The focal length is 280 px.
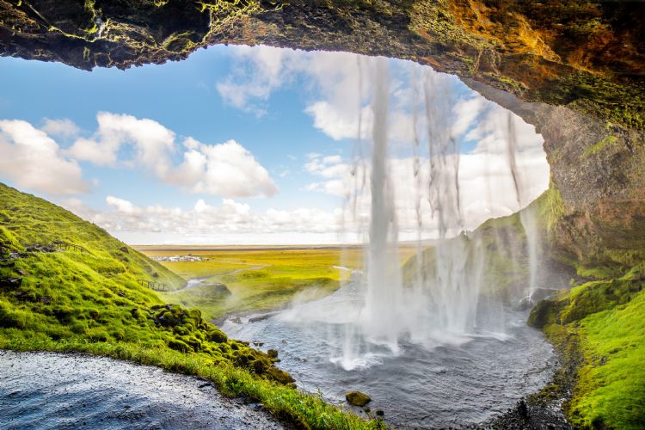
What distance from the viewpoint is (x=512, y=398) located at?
1766 centimetres

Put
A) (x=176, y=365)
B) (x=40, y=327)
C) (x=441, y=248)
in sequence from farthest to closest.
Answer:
(x=441, y=248) → (x=40, y=327) → (x=176, y=365)

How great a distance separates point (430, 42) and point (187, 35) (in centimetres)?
1700

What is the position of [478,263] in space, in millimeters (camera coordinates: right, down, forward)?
(33307, 10368, 60688)

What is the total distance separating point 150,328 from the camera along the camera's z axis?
23.7 meters

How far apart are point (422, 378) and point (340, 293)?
45.1m

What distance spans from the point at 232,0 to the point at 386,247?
28.8 meters

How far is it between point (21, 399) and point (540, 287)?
60.2 meters

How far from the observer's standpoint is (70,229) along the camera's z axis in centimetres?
5434

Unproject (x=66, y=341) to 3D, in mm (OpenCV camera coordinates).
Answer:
(-16938, 8398, 18828)

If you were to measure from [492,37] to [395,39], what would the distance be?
6779mm

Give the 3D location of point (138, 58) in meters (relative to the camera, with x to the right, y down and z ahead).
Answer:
(-14.46, -12.24, 22.30)

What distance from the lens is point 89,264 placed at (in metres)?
38.5

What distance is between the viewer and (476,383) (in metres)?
20.0

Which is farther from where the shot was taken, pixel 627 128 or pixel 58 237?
pixel 58 237

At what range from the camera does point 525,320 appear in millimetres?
37375

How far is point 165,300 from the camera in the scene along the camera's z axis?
142ft

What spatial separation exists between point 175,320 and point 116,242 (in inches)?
1820

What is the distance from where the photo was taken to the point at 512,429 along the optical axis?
573 inches

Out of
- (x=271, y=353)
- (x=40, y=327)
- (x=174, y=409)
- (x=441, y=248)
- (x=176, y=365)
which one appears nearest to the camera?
(x=174, y=409)

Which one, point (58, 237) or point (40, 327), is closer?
point (40, 327)

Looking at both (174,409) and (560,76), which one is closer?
(174,409)

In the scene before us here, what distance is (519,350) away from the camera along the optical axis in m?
26.3
